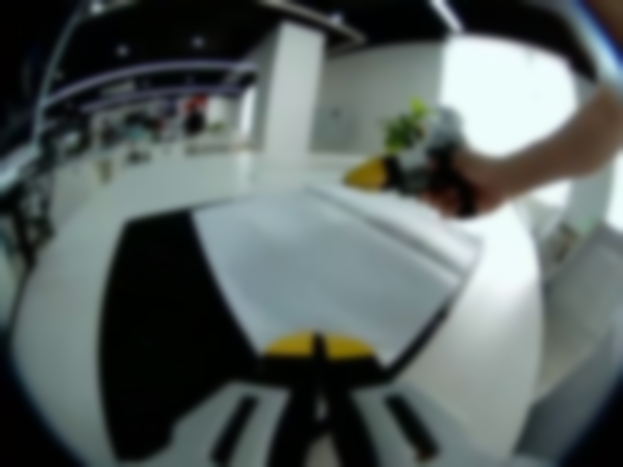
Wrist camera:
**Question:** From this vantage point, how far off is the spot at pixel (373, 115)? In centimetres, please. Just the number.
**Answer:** 271.8

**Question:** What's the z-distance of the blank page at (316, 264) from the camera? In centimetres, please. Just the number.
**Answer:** 19.0

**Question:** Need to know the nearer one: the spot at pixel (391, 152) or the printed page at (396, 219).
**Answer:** printed page at (396, 219)

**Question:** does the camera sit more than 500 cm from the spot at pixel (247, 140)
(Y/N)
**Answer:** N

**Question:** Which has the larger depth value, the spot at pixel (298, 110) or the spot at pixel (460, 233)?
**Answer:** spot at pixel (298, 110)

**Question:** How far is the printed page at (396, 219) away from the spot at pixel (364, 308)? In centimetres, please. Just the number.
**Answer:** 18.4

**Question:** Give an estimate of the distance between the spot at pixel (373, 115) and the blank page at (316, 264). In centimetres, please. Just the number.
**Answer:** 322.0

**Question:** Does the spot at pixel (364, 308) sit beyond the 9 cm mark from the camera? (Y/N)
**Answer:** Y

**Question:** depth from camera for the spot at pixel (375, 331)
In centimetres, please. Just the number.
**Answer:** 12.7

